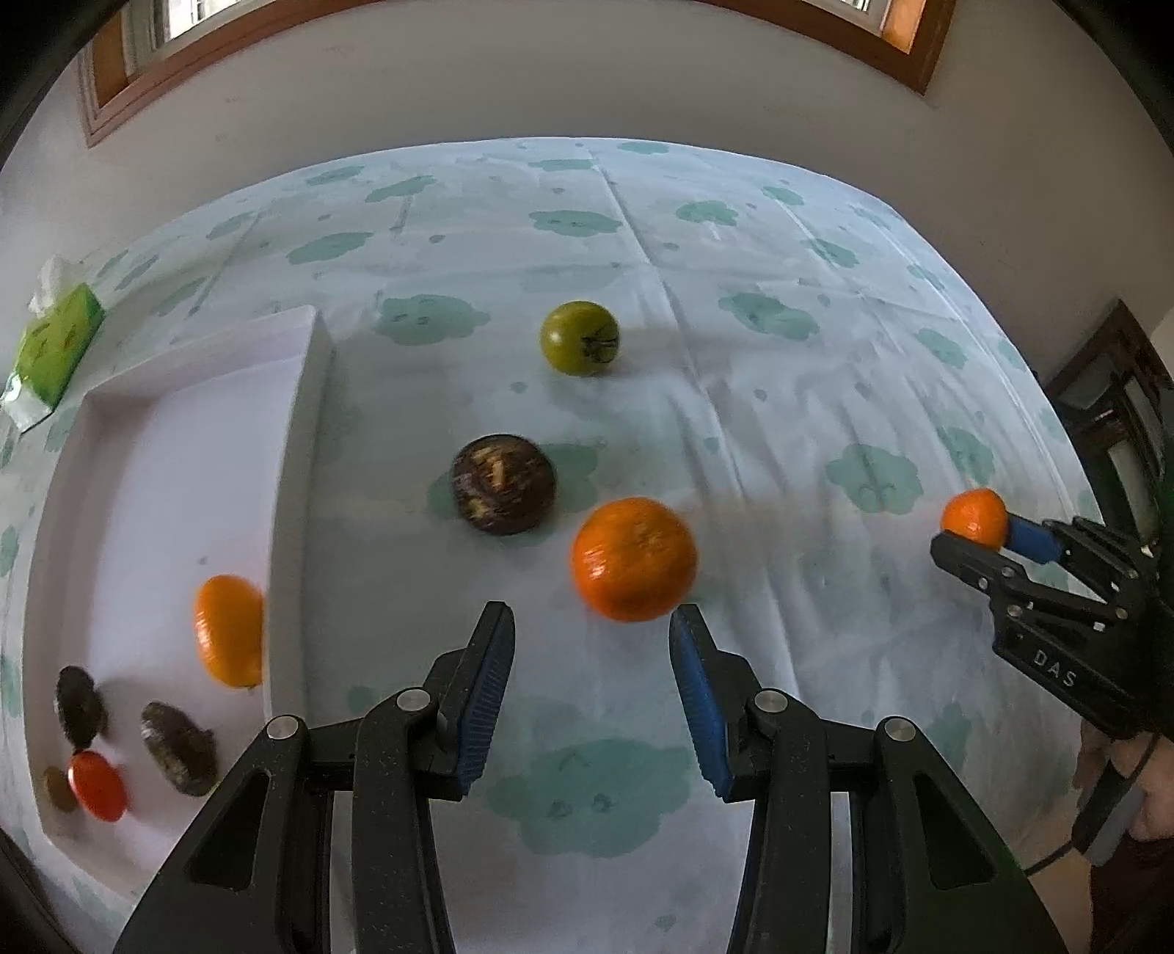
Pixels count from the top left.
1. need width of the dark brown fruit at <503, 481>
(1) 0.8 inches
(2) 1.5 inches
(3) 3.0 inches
(2) 1.5 inches
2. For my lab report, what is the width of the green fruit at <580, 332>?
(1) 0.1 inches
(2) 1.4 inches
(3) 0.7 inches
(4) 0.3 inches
(2) 1.4 inches
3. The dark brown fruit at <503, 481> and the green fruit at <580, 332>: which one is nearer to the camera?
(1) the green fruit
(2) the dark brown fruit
(2) the dark brown fruit
